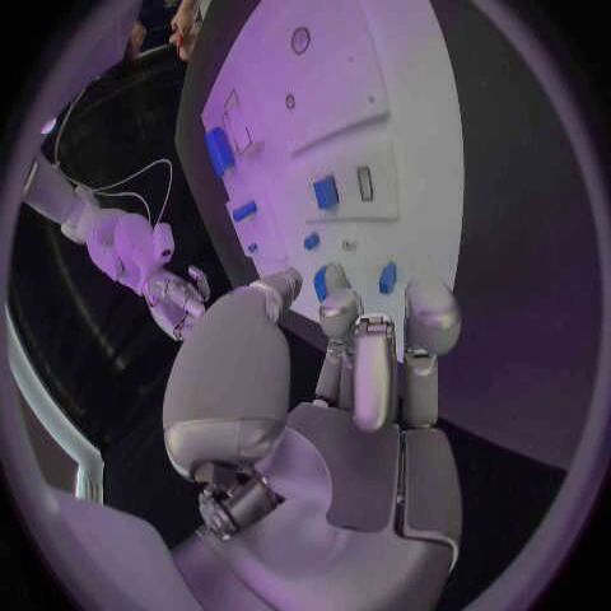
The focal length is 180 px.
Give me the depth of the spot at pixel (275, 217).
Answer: Estimated at 23.8 cm.
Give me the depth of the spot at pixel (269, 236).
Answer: Estimated at 26.7 cm.
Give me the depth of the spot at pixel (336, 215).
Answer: Estimated at 16.6 cm.
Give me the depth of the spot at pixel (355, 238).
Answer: Estimated at 17.2 cm.
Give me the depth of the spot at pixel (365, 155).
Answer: Estimated at 11.3 cm.
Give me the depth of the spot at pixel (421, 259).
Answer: Estimated at 13.1 cm.
